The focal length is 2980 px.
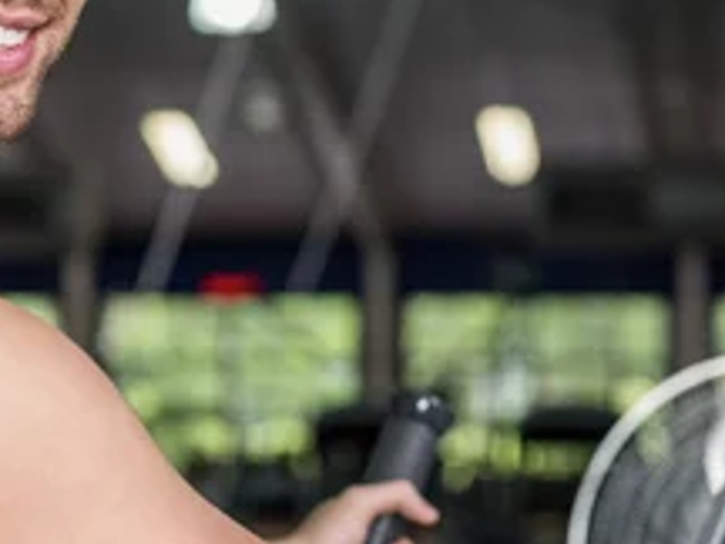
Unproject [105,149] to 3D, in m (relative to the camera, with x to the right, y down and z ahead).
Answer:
(-1.70, -0.82, 19.76)

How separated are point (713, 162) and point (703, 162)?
2.3 inches

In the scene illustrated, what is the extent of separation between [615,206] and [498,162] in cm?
156

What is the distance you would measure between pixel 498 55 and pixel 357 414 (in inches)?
376

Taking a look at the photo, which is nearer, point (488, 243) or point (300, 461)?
point (300, 461)

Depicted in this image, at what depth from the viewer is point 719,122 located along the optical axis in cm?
1884

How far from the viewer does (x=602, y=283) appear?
1939cm

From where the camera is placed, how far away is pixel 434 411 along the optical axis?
80.2 inches

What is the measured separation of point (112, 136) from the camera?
19.7 metres

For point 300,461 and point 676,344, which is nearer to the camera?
point 300,461

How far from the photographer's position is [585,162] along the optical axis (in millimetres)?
18392

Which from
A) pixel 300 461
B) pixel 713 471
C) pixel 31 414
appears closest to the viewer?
pixel 31 414

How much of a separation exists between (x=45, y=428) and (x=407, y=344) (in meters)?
19.1

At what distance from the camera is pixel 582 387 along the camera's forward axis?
66.5 feet

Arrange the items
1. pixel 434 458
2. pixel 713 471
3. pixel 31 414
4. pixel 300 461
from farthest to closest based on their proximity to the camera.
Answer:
pixel 300 461 > pixel 713 471 > pixel 434 458 > pixel 31 414

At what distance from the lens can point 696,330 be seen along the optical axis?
1911 centimetres

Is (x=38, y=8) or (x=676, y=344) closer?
(x=38, y=8)

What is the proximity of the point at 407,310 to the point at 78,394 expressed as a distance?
19076 mm

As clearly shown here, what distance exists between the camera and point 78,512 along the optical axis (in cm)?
125

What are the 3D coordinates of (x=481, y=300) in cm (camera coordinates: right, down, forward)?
(80, 19, 2030)

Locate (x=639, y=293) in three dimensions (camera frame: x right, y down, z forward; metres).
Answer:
(1.77, 0.14, 19.39)

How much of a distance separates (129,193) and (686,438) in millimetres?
17057

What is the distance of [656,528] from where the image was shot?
10.2 ft
